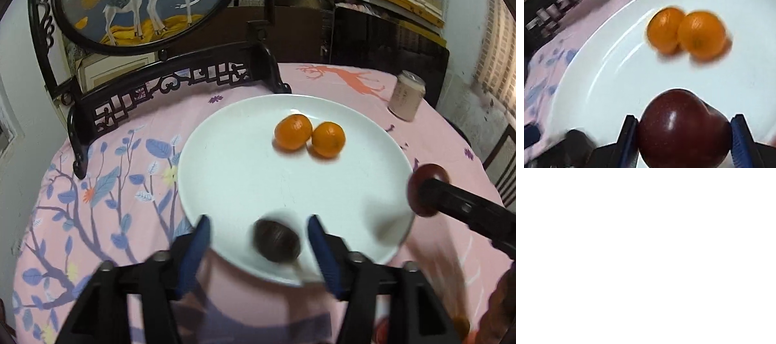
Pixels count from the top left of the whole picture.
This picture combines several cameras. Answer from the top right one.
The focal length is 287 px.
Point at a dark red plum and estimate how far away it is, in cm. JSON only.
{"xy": [683, 140], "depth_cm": 10.3}
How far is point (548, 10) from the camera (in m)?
0.44
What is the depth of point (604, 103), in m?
0.28
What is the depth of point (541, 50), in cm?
47.2
